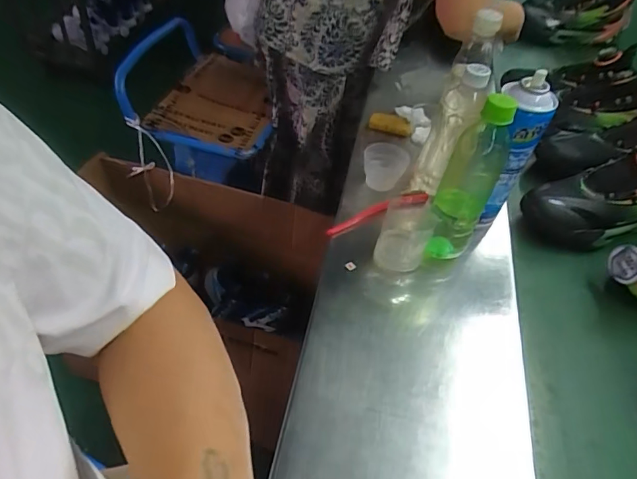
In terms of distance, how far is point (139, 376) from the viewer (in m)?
0.298

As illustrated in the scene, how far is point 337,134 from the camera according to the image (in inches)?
43.62

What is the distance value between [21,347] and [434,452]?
372 mm

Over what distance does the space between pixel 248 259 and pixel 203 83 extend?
1.596 ft

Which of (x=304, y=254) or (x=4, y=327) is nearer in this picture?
(x=4, y=327)

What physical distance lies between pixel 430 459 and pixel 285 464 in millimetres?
136

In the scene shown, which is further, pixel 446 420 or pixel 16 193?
pixel 446 420

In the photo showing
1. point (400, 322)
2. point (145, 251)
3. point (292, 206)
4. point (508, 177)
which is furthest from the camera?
point (292, 206)

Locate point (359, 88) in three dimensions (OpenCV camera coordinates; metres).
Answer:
(0.083, -0.320, 1.043)

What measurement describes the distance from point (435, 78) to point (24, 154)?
2.823 ft

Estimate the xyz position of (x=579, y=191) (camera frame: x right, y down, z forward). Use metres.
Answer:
(0.359, -0.066, 0.704)

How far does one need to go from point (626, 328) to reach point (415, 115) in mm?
434

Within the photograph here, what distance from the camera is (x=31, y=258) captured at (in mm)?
255

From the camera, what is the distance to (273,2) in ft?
3.169

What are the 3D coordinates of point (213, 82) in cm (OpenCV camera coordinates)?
(-28.0, -41.2, 125.0)

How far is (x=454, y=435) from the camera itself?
0.470 meters

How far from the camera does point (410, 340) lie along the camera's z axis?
548mm

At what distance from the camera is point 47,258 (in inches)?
10.27

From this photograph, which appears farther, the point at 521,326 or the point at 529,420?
the point at 521,326

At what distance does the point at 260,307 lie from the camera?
1.124m

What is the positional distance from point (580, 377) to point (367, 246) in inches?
11.34

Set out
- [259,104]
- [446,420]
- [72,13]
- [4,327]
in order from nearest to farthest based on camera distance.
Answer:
[4,327]
[446,420]
[259,104]
[72,13]

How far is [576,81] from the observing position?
0.904 metres
